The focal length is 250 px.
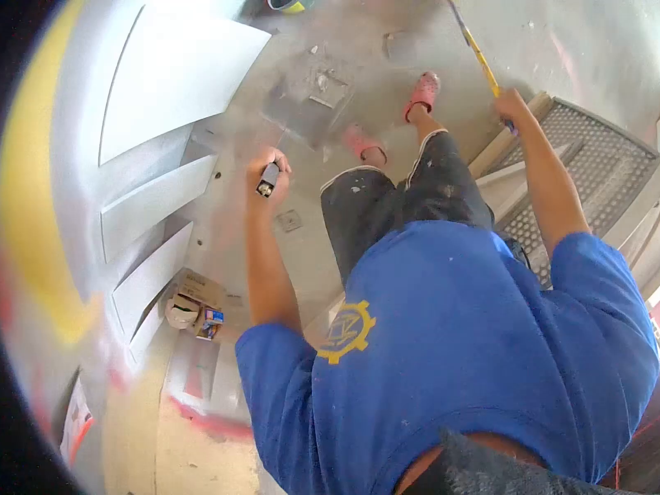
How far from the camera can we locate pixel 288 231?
1.459 meters

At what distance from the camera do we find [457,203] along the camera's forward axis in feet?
1.604

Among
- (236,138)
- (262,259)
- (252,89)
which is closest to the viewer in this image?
(262,259)

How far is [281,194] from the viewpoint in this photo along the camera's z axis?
0.386 meters

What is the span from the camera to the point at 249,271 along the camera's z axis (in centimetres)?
40.7

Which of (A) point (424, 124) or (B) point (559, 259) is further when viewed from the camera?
(A) point (424, 124)

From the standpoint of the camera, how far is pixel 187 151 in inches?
44.30

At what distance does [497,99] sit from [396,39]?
724mm

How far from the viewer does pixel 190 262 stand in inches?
64.47

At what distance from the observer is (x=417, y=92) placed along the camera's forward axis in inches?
34.18

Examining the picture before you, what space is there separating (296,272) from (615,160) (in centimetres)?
178.5

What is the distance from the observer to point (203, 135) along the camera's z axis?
1.087m

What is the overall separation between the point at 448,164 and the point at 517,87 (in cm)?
89.6

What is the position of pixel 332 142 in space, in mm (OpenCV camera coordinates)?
(0, -463, 1065)

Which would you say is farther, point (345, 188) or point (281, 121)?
point (281, 121)

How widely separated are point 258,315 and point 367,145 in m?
0.930

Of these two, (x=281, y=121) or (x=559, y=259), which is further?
(x=281, y=121)

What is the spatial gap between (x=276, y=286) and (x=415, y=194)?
0.376 meters

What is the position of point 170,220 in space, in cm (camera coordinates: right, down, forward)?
(-95.6, -14.0, 128.1)

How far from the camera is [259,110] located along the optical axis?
983 mm

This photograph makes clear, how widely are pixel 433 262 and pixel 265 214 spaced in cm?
25.3

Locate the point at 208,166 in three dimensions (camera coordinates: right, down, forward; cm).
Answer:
(-63.9, -39.1, 114.5)

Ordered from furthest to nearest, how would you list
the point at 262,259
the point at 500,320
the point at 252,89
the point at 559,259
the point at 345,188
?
the point at 252,89
the point at 345,188
the point at 262,259
the point at 559,259
the point at 500,320
